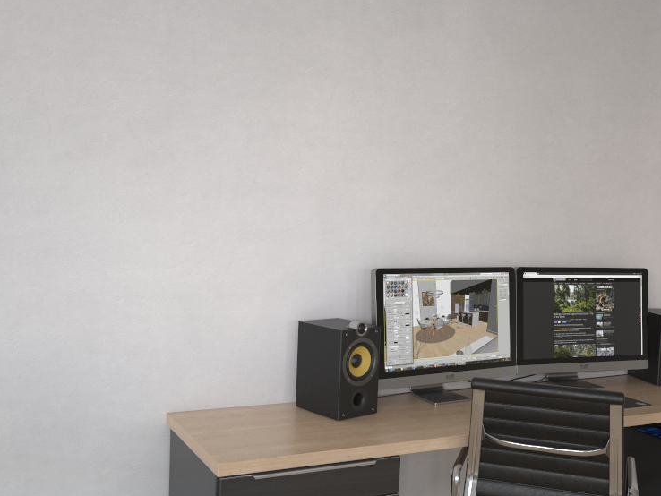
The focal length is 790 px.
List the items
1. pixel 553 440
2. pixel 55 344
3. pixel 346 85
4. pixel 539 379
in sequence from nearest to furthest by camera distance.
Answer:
pixel 553 440
pixel 55 344
pixel 346 85
pixel 539 379

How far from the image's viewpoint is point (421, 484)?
3.35 m

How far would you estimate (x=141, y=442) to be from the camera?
2.81 m

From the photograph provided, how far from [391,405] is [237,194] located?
3.30 ft

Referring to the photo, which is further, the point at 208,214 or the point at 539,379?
the point at 539,379

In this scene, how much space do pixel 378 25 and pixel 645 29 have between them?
1439 millimetres

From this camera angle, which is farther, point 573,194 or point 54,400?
point 573,194

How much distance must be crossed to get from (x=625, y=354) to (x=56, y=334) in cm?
244

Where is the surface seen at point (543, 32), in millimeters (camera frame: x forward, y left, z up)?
(3473, -927, 938)

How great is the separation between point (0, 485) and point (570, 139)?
2699mm

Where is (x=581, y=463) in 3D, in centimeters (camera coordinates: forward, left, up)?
(250, -80, -68)

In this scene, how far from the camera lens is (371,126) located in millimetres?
3134

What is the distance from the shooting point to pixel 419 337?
3.10 metres

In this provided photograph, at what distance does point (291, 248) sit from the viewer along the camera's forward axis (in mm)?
3017

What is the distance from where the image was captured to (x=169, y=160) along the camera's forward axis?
110 inches

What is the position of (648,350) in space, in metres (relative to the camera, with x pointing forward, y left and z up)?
(3.62, -1.46, -0.47)

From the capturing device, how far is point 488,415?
2.55 meters

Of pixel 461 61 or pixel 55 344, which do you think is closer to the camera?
pixel 55 344

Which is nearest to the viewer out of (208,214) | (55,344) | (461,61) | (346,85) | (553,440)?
(553,440)

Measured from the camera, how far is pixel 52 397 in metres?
2.67

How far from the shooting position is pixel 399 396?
3224 millimetres

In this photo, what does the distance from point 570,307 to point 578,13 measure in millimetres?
1309

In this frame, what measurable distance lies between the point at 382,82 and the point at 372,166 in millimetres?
330
